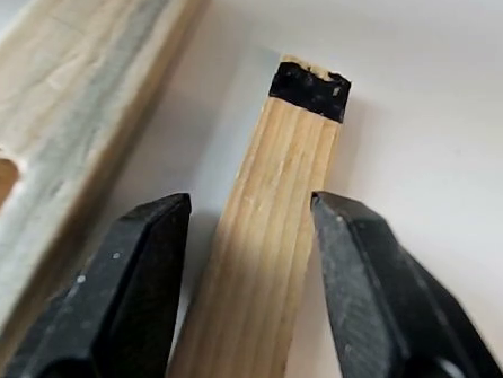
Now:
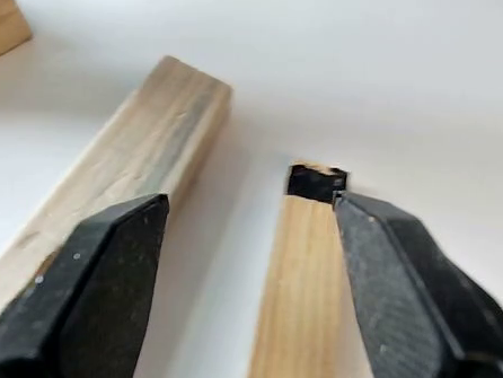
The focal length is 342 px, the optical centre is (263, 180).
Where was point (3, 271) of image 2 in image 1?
out of view
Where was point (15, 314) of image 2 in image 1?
on the gripper
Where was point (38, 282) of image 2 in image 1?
on the gripper
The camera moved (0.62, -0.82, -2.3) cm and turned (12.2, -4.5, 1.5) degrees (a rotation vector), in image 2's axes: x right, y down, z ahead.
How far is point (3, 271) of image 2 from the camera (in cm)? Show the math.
In image 1: out of view, so can't triangulate
Depth by eye ~ 9.0 cm
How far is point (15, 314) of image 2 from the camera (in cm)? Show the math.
In image 1: it moves with the camera, so can't triangulate
Depth by eye ~ 5.4 cm
